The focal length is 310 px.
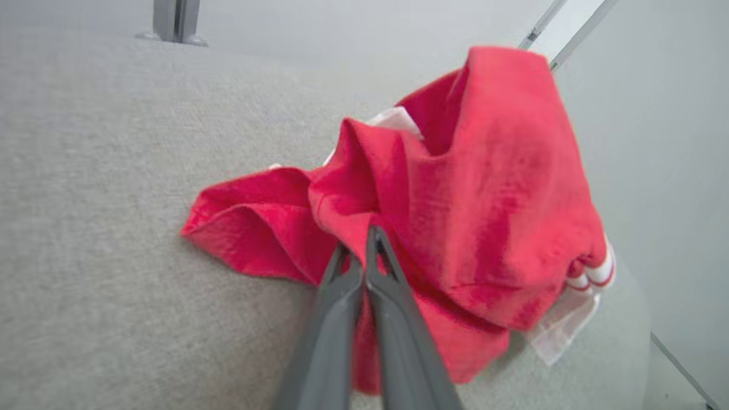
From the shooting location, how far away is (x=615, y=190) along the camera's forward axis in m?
0.980

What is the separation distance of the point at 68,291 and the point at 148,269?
0.026m

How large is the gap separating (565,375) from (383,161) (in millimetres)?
215

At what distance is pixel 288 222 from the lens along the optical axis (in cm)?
13.6

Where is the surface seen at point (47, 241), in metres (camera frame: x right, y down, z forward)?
(-0.122, 0.014, 0.118)

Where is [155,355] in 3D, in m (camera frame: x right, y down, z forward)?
(-0.075, 0.054, 0.113)

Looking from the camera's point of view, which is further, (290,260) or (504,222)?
(290,260)

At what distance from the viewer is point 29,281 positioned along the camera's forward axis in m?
0.107

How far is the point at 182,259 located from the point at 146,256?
0.014m

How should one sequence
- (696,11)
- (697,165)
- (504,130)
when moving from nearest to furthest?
(504,130) → (696,11) → (697,165)

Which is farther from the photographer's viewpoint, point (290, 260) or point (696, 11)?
point (696, 11)

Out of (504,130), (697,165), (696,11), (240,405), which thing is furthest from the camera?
(697,165)

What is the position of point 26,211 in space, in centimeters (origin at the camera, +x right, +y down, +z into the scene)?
(-13.5, 0.3, 12.0)

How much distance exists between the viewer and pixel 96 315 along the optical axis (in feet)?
0.365

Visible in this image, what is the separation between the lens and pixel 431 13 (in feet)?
2.416

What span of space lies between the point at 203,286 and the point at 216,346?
26mm

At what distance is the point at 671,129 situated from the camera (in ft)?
2.759

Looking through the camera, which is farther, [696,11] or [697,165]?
[697,165]

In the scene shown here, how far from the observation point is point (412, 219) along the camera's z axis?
10.5 centimetres

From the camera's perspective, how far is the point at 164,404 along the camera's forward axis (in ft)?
0.346

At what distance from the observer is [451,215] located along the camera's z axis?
0.316ft

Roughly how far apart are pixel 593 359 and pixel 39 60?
17.25 inches

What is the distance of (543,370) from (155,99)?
307 mm
